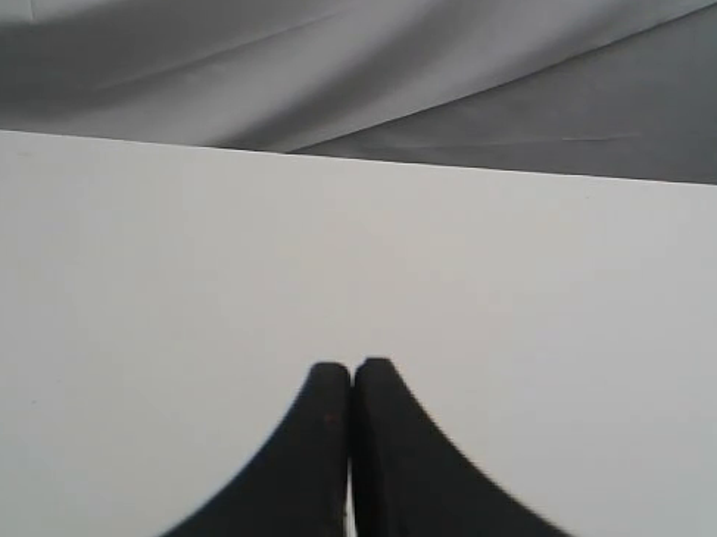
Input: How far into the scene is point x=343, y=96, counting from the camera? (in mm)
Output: About 1160mm from the camera.
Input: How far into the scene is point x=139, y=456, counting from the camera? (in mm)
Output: About 371mm from the camera.
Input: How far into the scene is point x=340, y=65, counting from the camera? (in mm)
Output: About 1114mm from the camera.
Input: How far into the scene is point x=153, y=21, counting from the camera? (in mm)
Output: About 1089mm from the camera.
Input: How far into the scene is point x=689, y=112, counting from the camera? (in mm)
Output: About 1134mm from the camera.
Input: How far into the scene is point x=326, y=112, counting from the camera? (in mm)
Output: About 1183mm from the camera.
